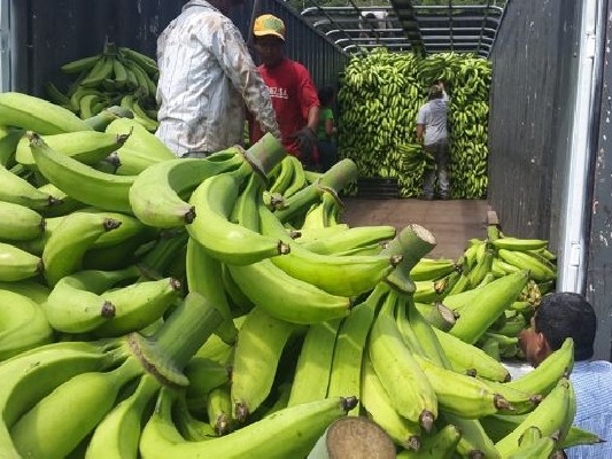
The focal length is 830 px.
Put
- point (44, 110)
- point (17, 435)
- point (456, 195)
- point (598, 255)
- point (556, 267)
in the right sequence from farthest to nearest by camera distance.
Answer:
1. point (456, 195)
2. point (556, 267)
3. point (598, 255)
4. point (44, 110)
5. point (17, 435)

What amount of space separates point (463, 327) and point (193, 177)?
0.99m

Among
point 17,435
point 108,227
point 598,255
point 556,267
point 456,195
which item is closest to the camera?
point 17,435

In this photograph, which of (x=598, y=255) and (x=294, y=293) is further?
(x=598, y=255)

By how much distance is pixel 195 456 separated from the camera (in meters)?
1.52

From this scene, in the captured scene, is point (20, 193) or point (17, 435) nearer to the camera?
point (17, 435)

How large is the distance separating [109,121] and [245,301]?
41.7 inches

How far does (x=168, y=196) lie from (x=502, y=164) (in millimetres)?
7917

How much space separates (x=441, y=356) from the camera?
1.93 m

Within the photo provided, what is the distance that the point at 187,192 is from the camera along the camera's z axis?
6.74 ft

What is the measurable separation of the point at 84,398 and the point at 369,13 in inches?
519

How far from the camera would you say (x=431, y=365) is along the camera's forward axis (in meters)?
1.76

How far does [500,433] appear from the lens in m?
1.97

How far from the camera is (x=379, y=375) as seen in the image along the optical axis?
5.72ft

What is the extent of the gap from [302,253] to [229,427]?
1.36 feet

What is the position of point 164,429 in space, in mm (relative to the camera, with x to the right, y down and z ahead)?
(-276, 392, 1631)

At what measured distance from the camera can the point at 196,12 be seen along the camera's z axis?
4.82m

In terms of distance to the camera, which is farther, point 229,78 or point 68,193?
point 229,78

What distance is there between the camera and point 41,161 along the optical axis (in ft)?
6.65

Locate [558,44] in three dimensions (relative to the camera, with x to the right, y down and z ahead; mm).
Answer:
(1510, -1109, 4965)

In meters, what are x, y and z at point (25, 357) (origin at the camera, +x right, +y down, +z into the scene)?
(-0.55, 0.25, 1.64)

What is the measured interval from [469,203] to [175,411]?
39.5 ft

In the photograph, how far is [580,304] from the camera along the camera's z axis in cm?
307
